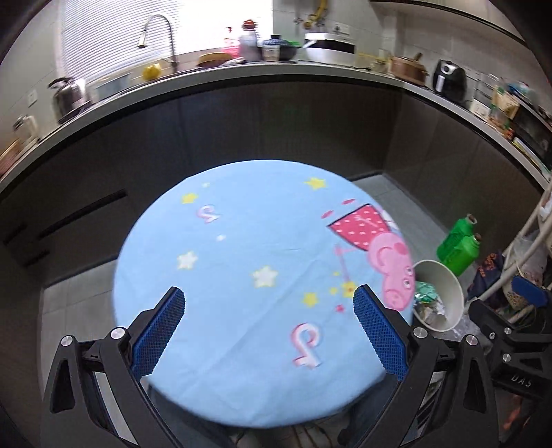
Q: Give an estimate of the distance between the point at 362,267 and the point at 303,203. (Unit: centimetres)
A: Approx. 18.0 centimetres.
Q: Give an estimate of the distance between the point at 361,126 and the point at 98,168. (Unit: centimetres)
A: Approx. 140.6 centimetres.
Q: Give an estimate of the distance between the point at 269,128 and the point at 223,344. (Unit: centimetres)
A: Approx. 90.4 centimetres.
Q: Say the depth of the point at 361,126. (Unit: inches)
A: Approx. 43.2 inches.
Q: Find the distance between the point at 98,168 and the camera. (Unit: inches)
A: Approx. 25.3 inches.
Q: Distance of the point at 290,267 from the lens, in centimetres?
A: Approx. 33.3 centimetres.
